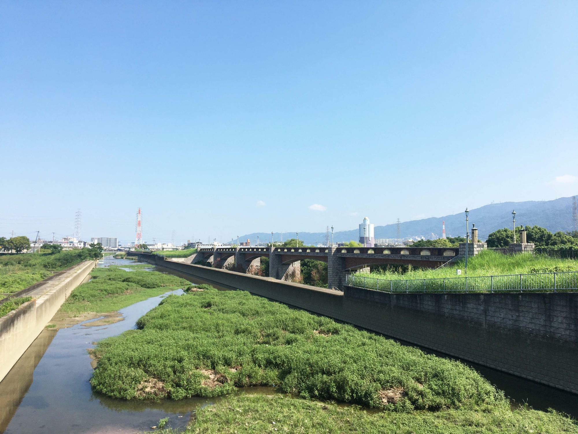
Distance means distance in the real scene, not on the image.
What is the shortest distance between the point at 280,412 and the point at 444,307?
1307 centimetres

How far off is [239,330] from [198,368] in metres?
6.68

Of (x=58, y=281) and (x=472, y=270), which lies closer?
(x=472, y=270)

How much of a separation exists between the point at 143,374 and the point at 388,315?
17.1 meters

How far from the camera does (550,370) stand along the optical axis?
16031mm

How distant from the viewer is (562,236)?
58312 millimetres

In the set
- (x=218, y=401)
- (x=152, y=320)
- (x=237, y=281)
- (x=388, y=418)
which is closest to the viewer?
(x=388, y=418)

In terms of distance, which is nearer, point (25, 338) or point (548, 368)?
point (548, 368)

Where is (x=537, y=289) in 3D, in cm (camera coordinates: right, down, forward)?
(1307, 380, 1788)

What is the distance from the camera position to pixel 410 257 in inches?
1298

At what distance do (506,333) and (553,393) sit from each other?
10.4 ft

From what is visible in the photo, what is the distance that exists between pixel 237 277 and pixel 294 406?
4209 centimetres

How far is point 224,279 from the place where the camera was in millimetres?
61094

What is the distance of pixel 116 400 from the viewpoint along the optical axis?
51.3 ft

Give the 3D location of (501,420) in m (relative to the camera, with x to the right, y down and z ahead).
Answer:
(7.63, 7.28, 12.21)

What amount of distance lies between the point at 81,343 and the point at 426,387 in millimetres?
23523

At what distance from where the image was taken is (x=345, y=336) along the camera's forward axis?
22.4 metres

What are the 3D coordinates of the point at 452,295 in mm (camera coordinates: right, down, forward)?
(10078, 4821, 21000)

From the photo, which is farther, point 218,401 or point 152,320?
point 152,320

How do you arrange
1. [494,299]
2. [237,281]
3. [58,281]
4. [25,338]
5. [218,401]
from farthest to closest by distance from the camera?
[237,281]
[58,281]
[25,338]
[494,299]
[218,401]

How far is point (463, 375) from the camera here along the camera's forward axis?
1556cm

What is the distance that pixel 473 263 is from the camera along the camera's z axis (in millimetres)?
26562

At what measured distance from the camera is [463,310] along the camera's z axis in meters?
20.2
